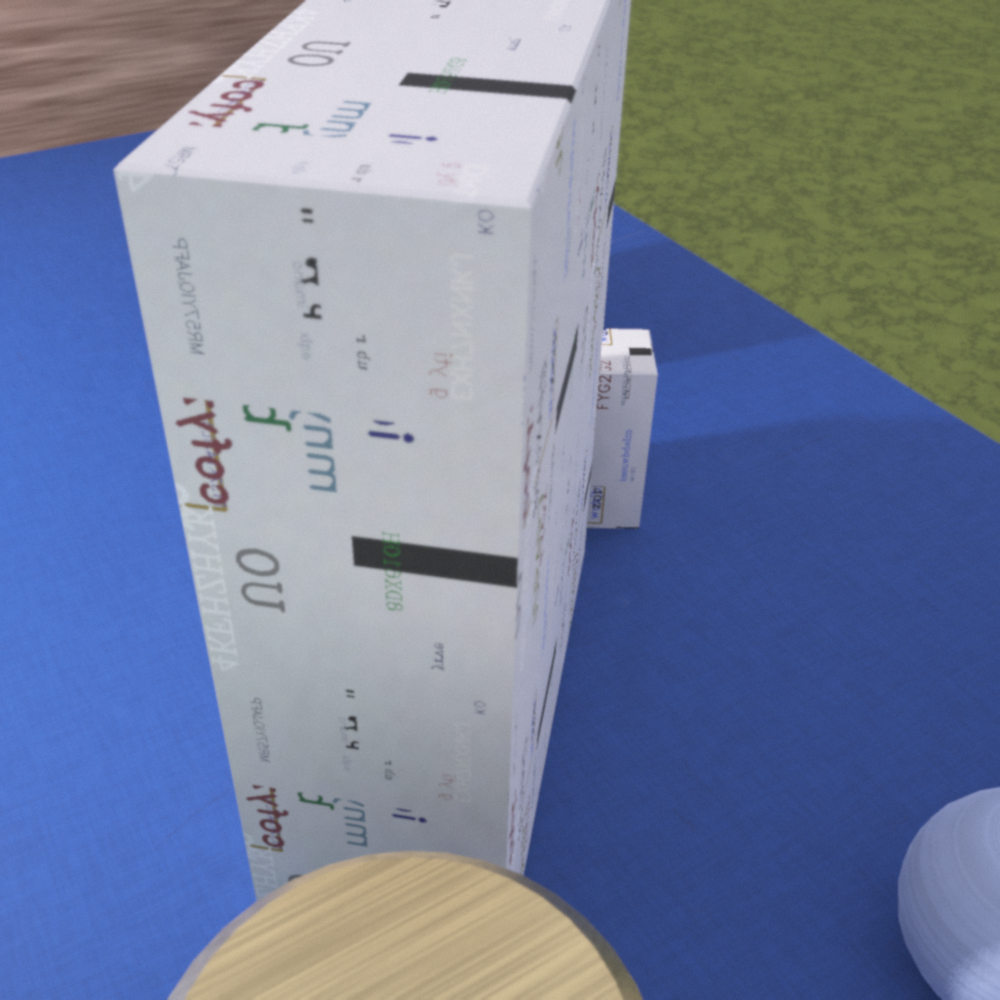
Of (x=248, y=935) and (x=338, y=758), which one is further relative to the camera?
(x=338, y=758)

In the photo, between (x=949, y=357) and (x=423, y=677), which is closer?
(x=423, y=677)

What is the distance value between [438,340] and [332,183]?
1.08 inches

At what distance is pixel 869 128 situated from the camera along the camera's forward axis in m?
2.755

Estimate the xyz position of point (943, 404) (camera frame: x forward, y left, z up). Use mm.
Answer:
(1808, -696, 150)

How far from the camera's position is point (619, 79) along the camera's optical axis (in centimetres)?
29.2

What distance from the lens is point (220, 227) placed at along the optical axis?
0.167 m

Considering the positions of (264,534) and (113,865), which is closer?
(264,534)

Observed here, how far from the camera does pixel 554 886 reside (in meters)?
0.306

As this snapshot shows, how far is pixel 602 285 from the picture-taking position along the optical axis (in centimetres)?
32.7

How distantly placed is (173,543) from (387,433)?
0.823ft

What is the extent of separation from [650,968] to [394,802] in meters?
0.092

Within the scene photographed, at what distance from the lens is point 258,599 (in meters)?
0.213

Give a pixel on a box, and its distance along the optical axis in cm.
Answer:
(385,404), 18.1 cm

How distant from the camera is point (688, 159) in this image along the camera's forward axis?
258.1 centimetres

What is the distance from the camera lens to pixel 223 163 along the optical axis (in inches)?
6.50

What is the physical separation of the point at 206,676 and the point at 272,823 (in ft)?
0.380

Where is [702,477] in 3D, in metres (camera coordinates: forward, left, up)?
(0.451, -0.079, 0.009)
